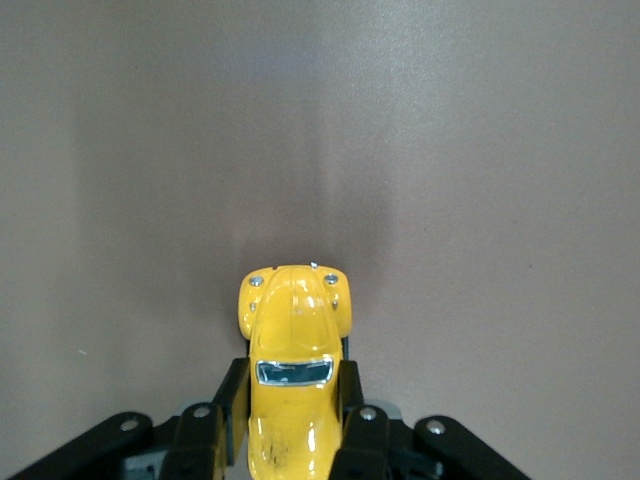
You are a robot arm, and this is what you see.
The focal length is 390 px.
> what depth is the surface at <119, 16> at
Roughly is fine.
Approximately 6 in.
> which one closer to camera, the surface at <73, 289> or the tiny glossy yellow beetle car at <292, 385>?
It's the tiny glossy yellow beetle car at <292, 385>.
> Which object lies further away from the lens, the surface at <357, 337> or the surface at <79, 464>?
The surface at <357, 337>, I'd say.
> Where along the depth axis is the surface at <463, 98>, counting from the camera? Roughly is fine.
Looks like 7 in.
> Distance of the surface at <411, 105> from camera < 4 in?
No.
